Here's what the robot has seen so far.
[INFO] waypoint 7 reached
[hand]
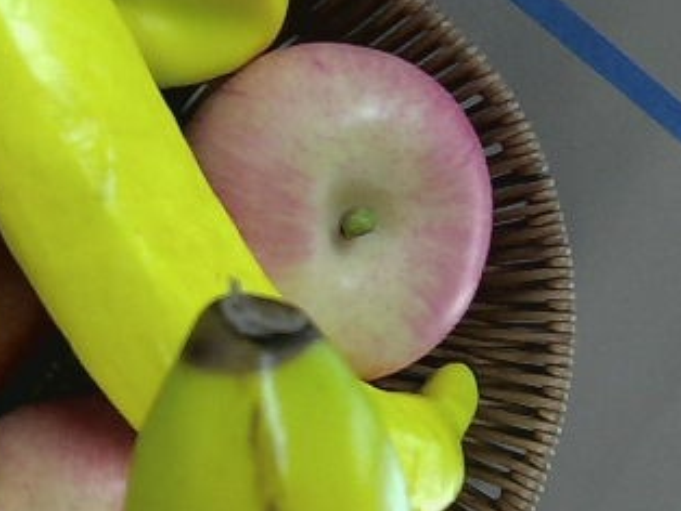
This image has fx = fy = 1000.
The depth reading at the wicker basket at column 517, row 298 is 29.2 cm.
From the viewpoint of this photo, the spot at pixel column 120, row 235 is 19.0 cm away.
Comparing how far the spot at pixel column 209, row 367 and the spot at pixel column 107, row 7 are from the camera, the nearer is the spot at pixel column 209, row 367.
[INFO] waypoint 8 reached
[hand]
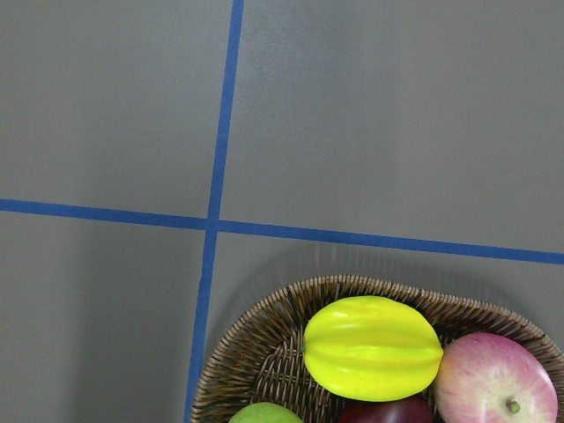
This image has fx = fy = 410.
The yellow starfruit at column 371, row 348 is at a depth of 28.6 cm.
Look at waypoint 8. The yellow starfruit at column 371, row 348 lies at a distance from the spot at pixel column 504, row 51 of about 30.5 cm.
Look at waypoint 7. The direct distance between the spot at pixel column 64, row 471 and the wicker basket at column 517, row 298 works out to 14.1 cm.
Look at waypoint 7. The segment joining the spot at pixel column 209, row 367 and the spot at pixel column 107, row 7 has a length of 12.7 cm.
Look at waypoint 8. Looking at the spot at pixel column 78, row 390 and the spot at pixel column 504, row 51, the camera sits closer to the spot at pixel column 78, row 390.
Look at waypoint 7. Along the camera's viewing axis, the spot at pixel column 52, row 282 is 19.6 cm out.
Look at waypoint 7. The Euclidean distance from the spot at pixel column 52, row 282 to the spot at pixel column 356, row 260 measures 6.9 cm.
